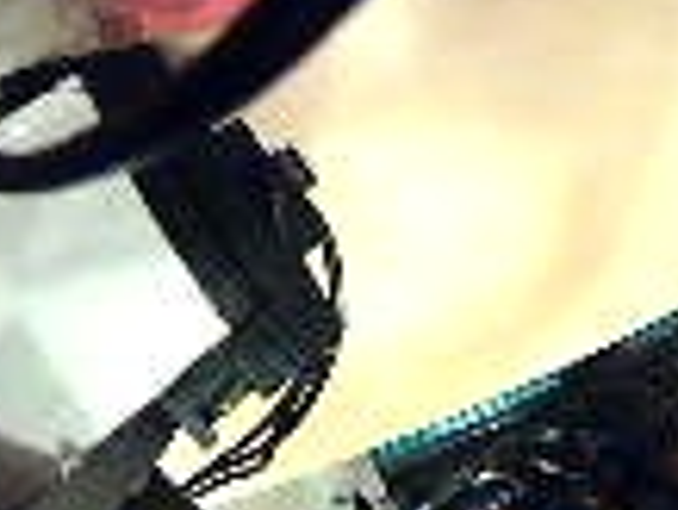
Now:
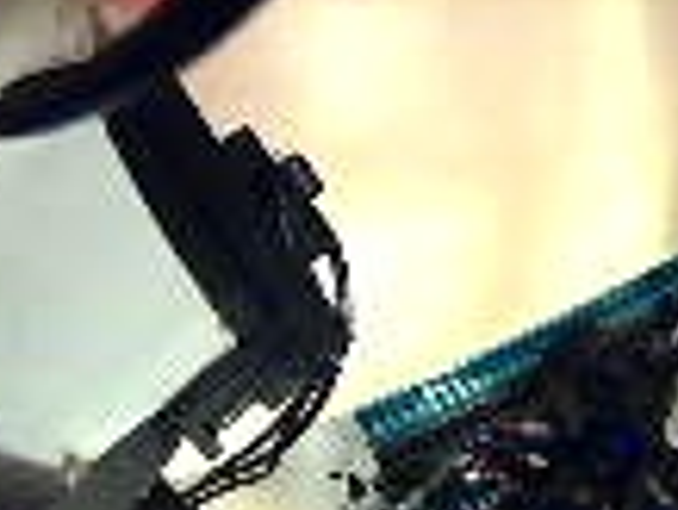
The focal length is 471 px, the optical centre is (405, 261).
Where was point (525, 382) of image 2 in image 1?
[541, 404]
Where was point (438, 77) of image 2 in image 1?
[471, 97]
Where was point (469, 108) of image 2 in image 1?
[504, 133]
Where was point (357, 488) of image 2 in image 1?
[363, 507]
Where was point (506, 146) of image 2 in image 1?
[543, 174]
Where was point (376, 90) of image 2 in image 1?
[398, 110]
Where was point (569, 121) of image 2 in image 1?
[613, 147]
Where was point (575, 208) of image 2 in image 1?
[611, 240]
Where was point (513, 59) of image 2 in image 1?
[557, 77]
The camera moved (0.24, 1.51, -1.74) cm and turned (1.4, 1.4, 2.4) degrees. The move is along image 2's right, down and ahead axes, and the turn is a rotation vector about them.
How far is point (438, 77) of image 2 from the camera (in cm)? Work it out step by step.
Match in image 1: (471, 97)
Lens distortion: too large to triangulate
Estimated depth ≈ 13.4 cm
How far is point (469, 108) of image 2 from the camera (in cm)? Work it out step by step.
Match in image 1: (504, 133)
Lens distortion: small
Without the rotation = (504, 133) rotated by (-1.4, -1.4, -2.4) degrees = (486, 142)
Shift in y = 142 - 108 = 34 px
Pixels from centre = 142 - 261 = -119 px
Depth = (focal length · move down - pixels from centre · move ahead) / shift = (471 · 1.51 - (-119) · (-1.74)) / 34 = (711.21 - 207.06) / 34 = 504.15 / 34 = 14.8 cm
